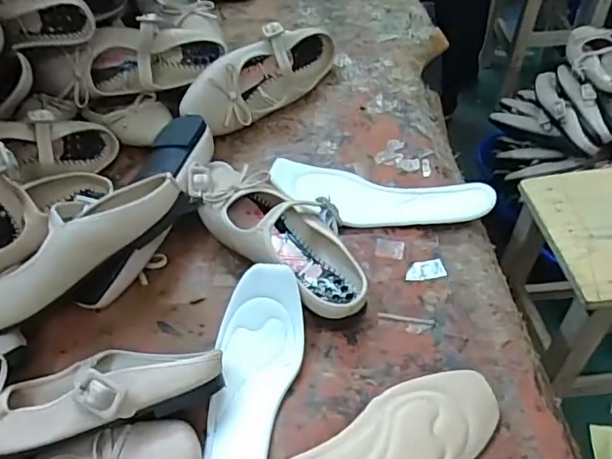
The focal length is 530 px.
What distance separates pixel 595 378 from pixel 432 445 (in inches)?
27.30

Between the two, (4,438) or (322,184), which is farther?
(322,184)

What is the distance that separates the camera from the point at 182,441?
388 millimetres

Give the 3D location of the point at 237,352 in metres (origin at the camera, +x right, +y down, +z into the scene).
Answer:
(-0.059, 0.106, 0.454)

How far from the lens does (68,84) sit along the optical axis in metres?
0.650

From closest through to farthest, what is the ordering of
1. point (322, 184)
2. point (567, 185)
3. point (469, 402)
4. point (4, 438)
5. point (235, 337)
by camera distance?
1. point (4, 438)
2. point (469, 402)
3. point (235, 337)
4. point (322, 184)
5. point (567, 185)

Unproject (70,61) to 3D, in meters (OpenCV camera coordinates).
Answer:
(-0.288, -0.206, 0.634)

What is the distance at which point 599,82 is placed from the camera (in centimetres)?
104.9

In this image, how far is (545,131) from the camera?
1154 millimetres

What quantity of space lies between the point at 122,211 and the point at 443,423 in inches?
12.10

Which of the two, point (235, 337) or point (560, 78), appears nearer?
point (235, 337)

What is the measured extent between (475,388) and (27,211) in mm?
428

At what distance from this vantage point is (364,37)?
30.79 inches

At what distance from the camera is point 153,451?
0.381 metres

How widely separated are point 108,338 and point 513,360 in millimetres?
360

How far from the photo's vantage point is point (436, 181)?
59.4 cm

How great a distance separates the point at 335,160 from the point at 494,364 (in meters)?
0.292

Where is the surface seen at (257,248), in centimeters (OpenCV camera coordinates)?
(-4.6, 1.8, 49.6)

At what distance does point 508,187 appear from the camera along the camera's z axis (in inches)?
48.36

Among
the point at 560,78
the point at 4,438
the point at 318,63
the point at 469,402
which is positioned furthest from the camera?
the point at 560,78

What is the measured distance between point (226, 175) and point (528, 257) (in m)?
0.650

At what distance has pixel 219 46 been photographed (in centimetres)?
67.8

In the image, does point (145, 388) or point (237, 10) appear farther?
point (237, 10)
